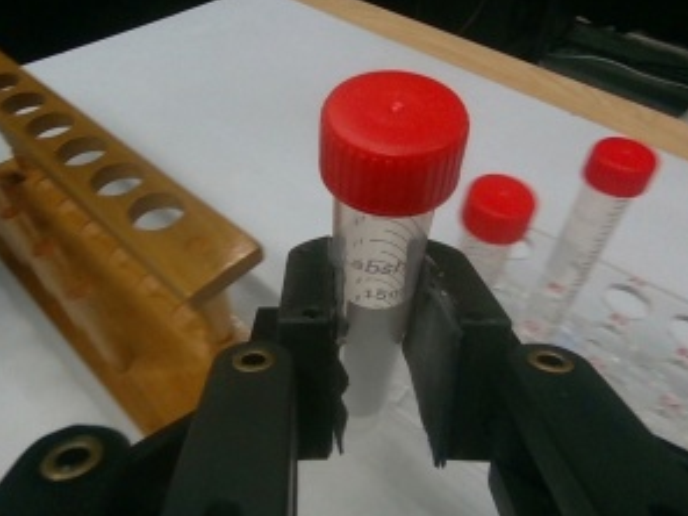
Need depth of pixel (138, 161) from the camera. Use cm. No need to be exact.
Roughly 22 cm
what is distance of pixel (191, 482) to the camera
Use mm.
Roughly 48 mm
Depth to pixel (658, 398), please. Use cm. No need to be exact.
Roughly 17 cm
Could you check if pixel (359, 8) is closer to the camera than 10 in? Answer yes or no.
No
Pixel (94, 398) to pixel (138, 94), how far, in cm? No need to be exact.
Roughly 29 cm
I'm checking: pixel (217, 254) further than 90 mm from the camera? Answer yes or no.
Yes
